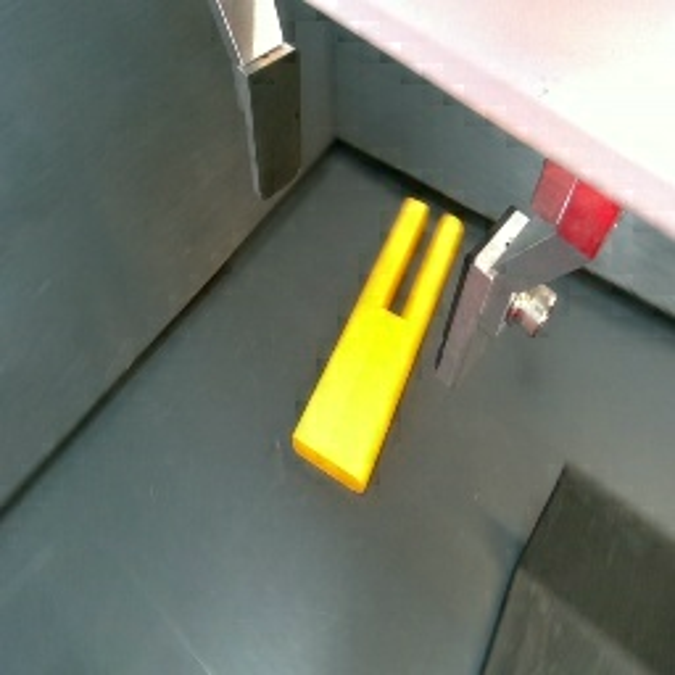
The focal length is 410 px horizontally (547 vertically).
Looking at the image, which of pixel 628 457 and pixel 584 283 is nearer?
pixel 628 457

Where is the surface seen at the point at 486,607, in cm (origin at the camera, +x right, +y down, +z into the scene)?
(6.8, 8.7, 17.8)

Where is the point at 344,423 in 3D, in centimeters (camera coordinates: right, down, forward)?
(0.7, 3.1, 20.3)

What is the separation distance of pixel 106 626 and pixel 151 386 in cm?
9.2

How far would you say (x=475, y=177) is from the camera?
276mm

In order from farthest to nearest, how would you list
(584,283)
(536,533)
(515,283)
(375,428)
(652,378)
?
1. (584,283)
2. (652,378)
3. (375,428)
4. (536,533)
5. (515,283)

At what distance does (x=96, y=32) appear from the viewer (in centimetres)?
22.0

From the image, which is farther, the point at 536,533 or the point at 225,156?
the point at 225,156

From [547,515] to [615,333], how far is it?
0.393 ft

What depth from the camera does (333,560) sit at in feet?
0.619

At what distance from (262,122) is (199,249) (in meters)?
0.118

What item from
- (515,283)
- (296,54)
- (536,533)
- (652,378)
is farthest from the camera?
(652,378)

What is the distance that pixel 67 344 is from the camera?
21.3 cm

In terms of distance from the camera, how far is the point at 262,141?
0.156 meters

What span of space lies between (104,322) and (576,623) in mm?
249

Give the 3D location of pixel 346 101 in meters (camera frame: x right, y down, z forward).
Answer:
(0.013, -0.137, 0.316)

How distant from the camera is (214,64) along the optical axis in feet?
0.852

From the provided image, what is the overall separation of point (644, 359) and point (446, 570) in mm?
151

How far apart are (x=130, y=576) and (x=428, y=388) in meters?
0.163

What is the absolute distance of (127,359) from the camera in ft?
0.753

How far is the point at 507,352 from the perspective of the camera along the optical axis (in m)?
0.237

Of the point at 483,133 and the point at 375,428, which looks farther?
the point at 483,133

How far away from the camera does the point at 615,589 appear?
16.2 centimetres
